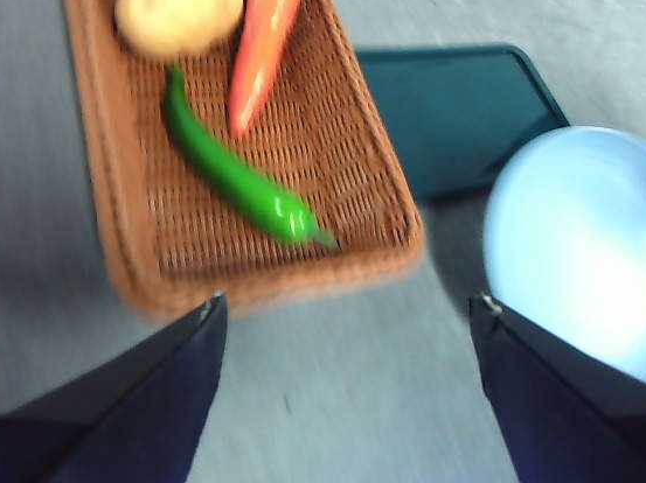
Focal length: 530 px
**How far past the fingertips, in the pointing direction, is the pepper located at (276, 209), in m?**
Around 0.206 m to go.

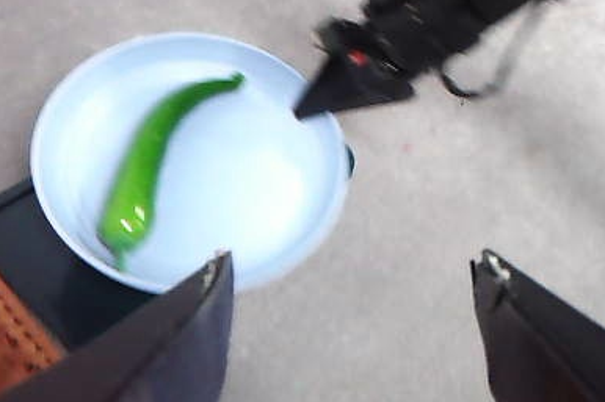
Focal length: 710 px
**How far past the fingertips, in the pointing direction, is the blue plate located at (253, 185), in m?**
Around 0.395 m to go.

